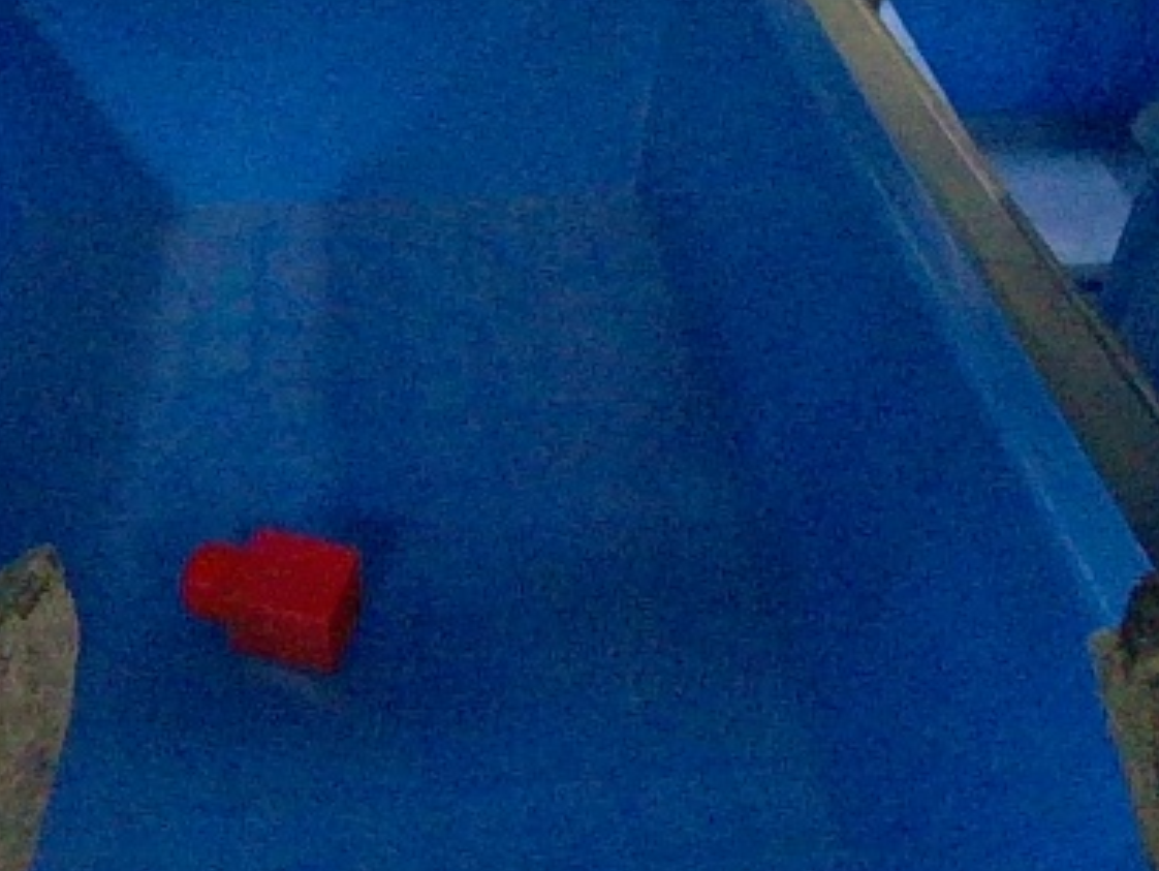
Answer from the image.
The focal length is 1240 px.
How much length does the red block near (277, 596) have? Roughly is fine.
6 cm
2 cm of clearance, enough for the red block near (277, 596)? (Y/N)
N
